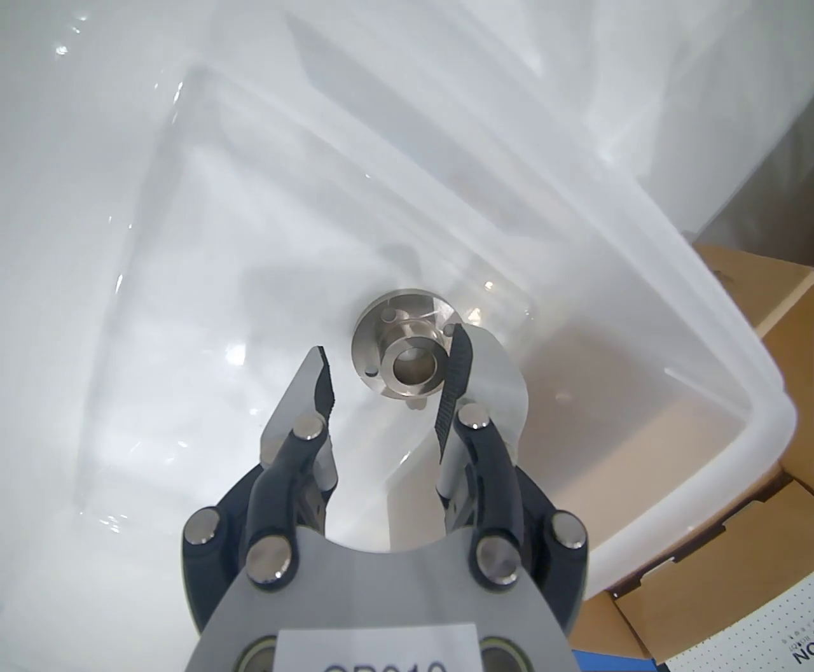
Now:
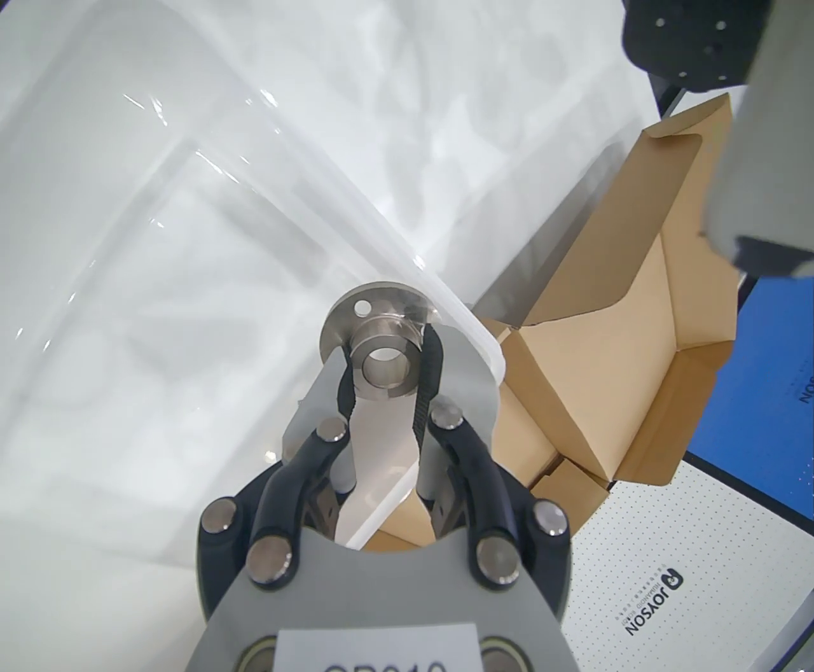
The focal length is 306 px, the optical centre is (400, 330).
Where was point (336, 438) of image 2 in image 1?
on the gripper
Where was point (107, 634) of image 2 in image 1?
hidden
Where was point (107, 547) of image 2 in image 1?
hidden
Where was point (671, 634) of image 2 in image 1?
out of view
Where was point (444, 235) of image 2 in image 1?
[642, 122]
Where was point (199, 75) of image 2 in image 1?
out of view
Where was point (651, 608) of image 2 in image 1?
out of view
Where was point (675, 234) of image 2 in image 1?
out of view
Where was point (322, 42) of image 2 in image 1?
out of view
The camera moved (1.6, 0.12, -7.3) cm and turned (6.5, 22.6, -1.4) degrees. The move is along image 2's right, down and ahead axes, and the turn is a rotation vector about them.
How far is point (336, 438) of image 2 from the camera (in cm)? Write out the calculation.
Same point in image 1: it moves with the camera, so can't triangulate
Depth ≈ 8.0 cm
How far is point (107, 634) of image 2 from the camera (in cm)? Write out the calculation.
Same point in image 1: hidden, so can't triangulate
Depth ≈ 23.2 cm
